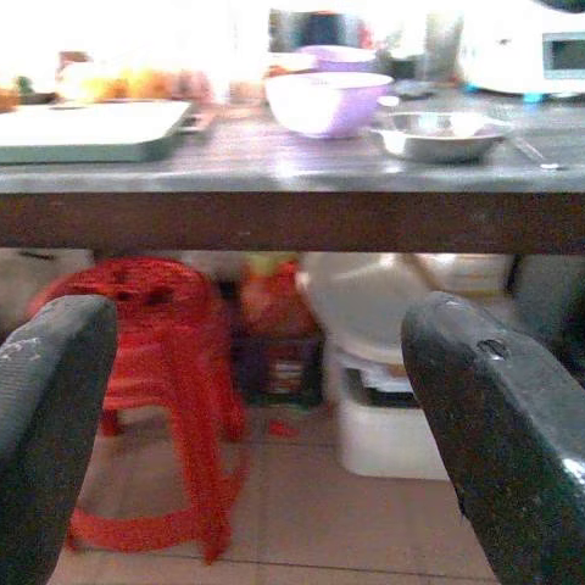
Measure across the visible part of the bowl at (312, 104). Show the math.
Physical span ≈ 12.1 cm
Edges: (269, 104), (377, 104)
Span in the image = 377 − 269 = 108 px
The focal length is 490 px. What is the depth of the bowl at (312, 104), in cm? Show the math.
Depth = focal length × physical span ÷ span in the image = 490 × 12.1 ÷ 108 = 54.9 cm
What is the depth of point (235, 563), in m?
0.862
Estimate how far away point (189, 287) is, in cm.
77.3
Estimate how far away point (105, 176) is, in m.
0.475
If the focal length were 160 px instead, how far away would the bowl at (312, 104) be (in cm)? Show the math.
Depth = focal length × physical span ÷ span in the image = 160 × 12.1 ÷ 108 = 17.9 cm
